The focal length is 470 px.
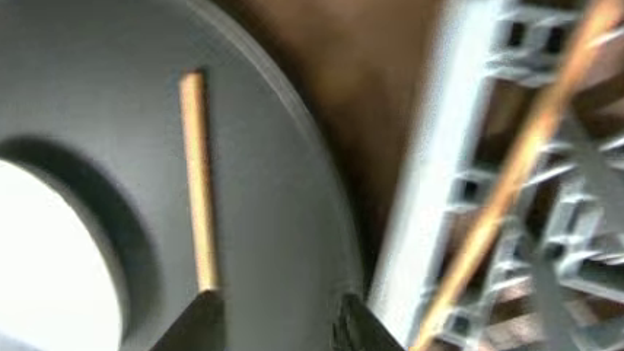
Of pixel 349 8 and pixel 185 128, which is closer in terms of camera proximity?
pixel 349 8

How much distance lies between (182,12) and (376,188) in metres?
0.136

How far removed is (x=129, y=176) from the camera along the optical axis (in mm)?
290

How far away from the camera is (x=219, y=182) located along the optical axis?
0.884ft

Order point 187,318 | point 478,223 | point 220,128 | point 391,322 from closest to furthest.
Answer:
point 187,318, point 391,322, point 478,223, point 220,128

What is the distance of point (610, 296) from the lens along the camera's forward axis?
0.686ft

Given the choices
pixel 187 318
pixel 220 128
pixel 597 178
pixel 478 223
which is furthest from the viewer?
pixel 220 128

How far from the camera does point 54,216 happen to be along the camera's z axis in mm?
316

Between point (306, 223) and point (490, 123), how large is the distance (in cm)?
10.6

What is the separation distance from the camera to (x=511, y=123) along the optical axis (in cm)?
20.6

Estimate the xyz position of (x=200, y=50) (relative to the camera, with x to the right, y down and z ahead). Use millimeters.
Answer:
(-60, -67, 245)

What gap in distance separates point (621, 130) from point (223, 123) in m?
0.181

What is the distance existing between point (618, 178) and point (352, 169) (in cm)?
11.0

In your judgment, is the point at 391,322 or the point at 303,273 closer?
the point at 391,322

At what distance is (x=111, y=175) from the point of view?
11.61 inches

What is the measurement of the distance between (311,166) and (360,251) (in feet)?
0.164

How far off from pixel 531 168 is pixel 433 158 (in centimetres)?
9.0

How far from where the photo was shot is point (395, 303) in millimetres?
150

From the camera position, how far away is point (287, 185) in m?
0.256

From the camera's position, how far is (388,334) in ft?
0.252

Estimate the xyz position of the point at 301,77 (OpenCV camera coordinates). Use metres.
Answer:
(-0.006, -0.049, 0.234)

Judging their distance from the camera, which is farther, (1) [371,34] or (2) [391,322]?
(1) [371,34]

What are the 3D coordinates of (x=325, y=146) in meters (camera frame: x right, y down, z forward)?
(0.006, -0.014, 0.226)
